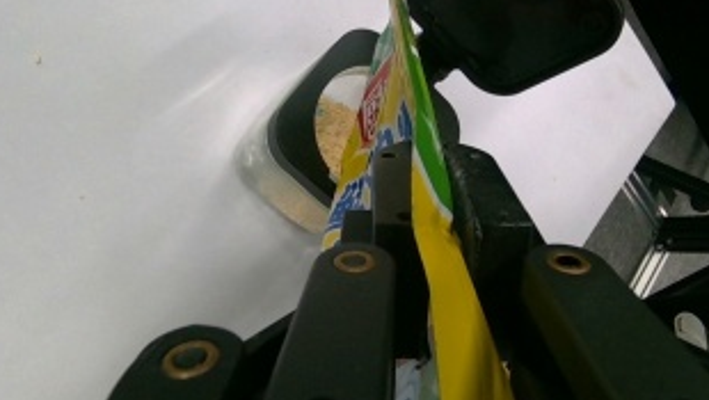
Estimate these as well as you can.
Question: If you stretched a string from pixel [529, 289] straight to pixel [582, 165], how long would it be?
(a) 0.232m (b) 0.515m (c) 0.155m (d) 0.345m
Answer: (d)

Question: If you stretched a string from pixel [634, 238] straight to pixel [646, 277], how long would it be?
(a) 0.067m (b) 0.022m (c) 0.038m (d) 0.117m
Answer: (d)

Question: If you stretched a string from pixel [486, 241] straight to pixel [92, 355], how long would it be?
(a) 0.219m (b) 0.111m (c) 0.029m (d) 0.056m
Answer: (a)

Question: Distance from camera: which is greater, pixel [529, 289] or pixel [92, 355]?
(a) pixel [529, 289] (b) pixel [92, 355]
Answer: (b)

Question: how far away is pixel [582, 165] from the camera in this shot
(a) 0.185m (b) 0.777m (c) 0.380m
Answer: (c)

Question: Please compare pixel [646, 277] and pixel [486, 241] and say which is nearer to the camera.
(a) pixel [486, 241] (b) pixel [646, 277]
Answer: (a)

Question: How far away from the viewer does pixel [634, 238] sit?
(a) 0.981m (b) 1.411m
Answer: (b)

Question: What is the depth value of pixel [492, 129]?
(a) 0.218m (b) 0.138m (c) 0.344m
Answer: (c)

